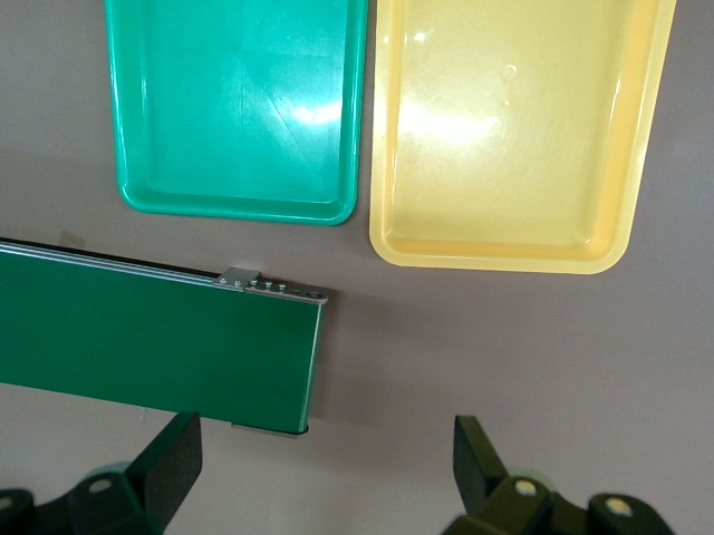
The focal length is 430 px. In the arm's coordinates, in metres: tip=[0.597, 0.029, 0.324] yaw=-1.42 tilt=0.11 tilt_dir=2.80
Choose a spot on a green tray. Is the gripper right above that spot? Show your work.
Green tray: pixel (237, 94)
Going straight down, the gripper lands at: (362, 259)
Offset right in the picture ≈ -0.129 m
Offset up in the picture ≈ 0.177 m
Picture right, in the arm's axes = (cos(yaw), sin(yaw)) = (cos(-1.42), sin(-1.42)) = (0.150, -0.989)
Picture up, in the arm's axes = (-sin(yaw), cos(yaw)) = (0.989, 0.150)
Move = offset right × picture right + offset up × picture up = -0.129 × (0.150, -0.989) + 0.177 × (0.989, 0.150) = (0.156, 0.154) m
New position = tip + move = (0.597, 0.029) + (0.156, 0.154) = (0.753, 0.183) m
Distance to move = √(0.156² + 0.154²) = 0.219 m
Lined up (within 0.02 m)? 0.219 ≥ 0.02, so no
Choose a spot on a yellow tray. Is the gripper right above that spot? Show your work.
Yellow tray: pixel (514, 106)
Going straight down, the gripper lands at: (362, 259)
Offset right in the picture ≈ 0.156 m
Offset up in the picture ≈ 0.160 m
Picture right, in the arm's axes = (cos(yaw), sin(yaw)) = (cos(-1.42), sin(-1.42)) = (0.150, -0.989)
Picture up, in the arm's axes = (-sin(yaw), cos(yaw)) = (0.989, 0.150)
Move = offset right × picture right + offset up × picture up = 0.156 × (0.150, -0.989) + 0.160 × (0.989, 0.150) = (0.182, -0.130) m
New position = tip + move = (0.597, 0.029) + (0.182, -0.130) = (0.779, -0.101) m
Distance to move = √(0.182² + (-0.130)²) = 0.224 m
Lined up (within 0.02 m)? 0.224 ≥ 0.02, so no
